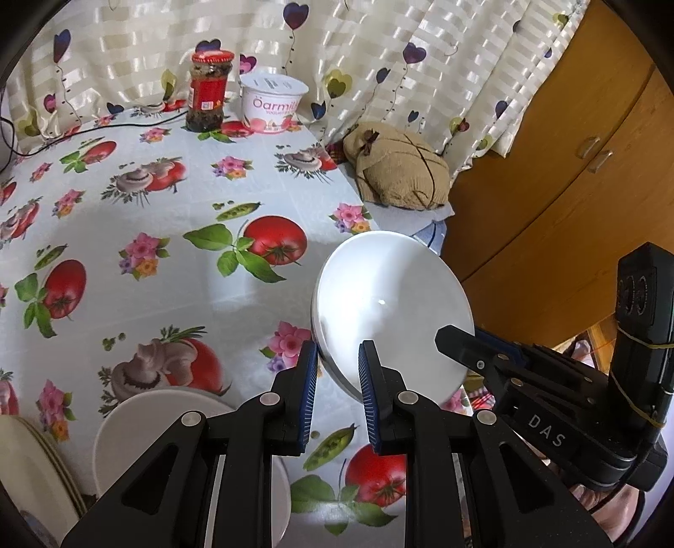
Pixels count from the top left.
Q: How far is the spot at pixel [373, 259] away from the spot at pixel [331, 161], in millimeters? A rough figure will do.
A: 260
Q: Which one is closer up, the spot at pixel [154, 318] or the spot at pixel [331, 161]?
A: spot at pixel [154, 318]
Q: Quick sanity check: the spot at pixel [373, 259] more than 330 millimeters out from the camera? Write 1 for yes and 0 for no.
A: 0
